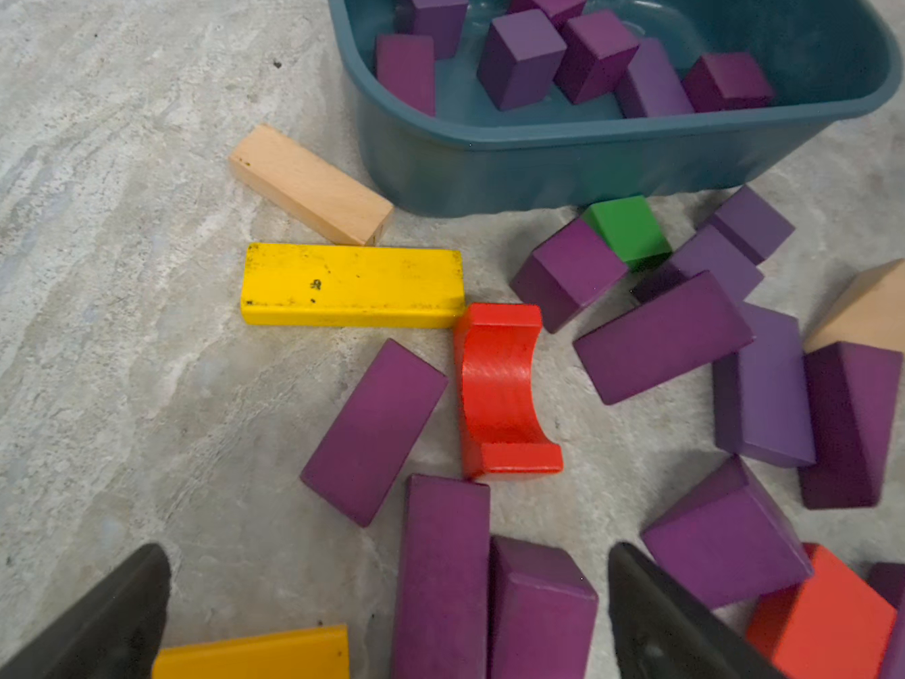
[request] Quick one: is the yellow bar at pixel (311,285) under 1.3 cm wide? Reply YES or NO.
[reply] NO
